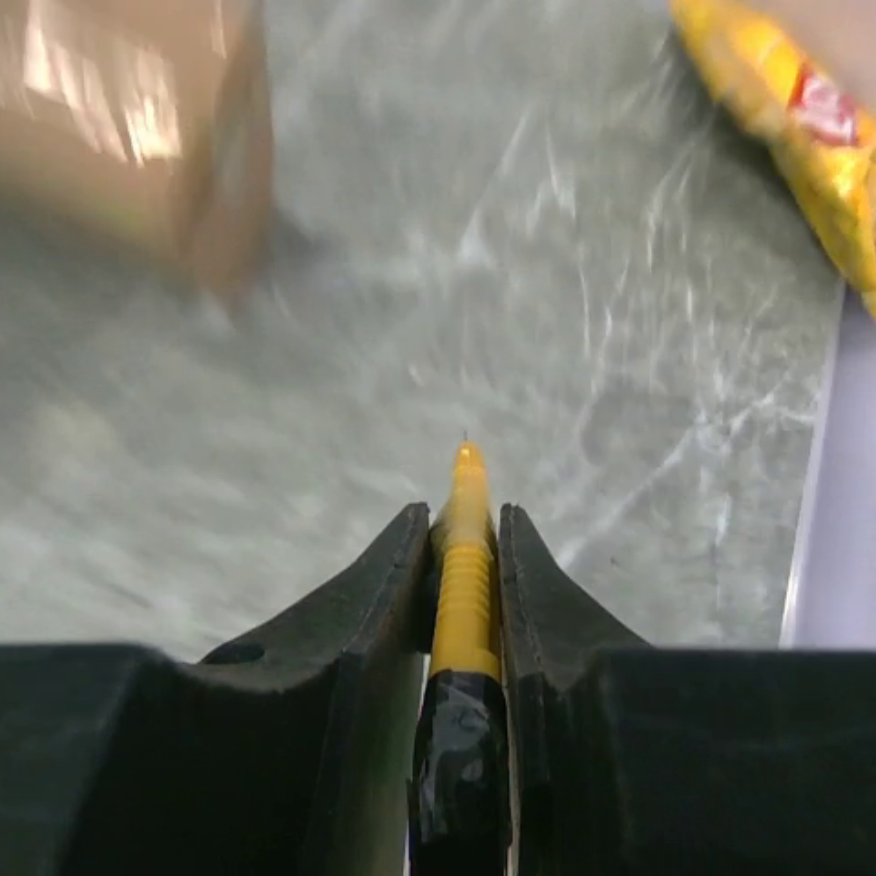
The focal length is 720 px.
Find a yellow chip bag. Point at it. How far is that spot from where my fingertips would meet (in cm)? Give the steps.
Where the fingertips would meet: pixel (462, 523), depth ≈ 14.9 cm
Yellow chip bag: pixel (836, 163), depth ≈ 38.8 cm
Forward = object depth − fingertip depth = 38.8 − 14.9 = 23.9 cm
Right of the fingertips ≈ 19.5 cm
Down from the fingertips ≈ -16.6 cm
Straight-line distance = √(forward² + right² + down²) = √(23.9² + 19.5² + (-16.6)²) = 35.0 cm
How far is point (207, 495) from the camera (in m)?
0.34
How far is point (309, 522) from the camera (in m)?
0.35
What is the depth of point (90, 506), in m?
0.32
